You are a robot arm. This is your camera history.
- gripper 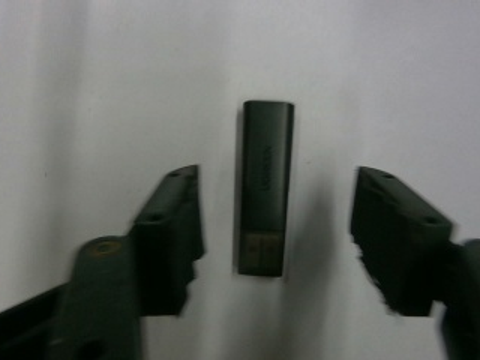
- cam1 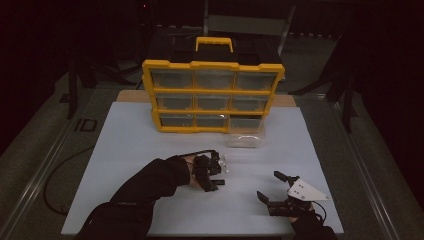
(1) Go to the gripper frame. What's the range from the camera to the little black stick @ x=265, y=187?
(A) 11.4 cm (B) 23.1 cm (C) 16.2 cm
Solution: A
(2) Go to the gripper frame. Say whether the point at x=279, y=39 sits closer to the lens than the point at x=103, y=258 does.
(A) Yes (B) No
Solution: B
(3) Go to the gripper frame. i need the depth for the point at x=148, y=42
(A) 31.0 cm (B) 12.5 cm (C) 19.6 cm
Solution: B
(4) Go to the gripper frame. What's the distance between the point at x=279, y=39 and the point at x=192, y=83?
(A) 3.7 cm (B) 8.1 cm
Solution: A
